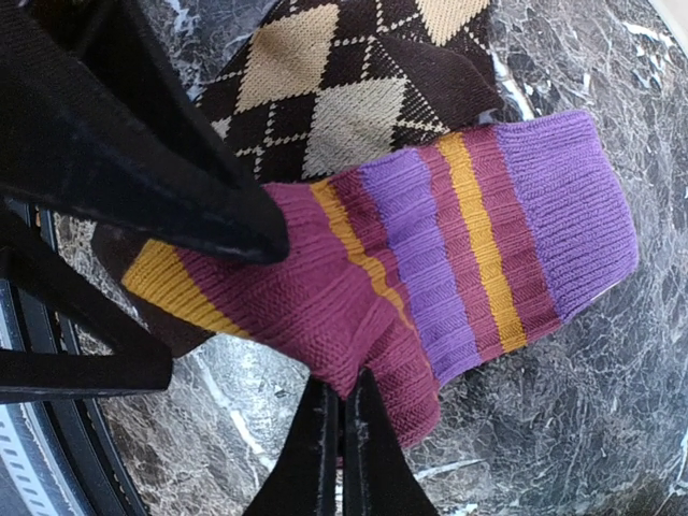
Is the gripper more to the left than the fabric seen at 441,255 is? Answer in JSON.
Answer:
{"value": true}
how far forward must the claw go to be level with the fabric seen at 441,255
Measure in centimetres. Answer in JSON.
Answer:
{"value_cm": 5}
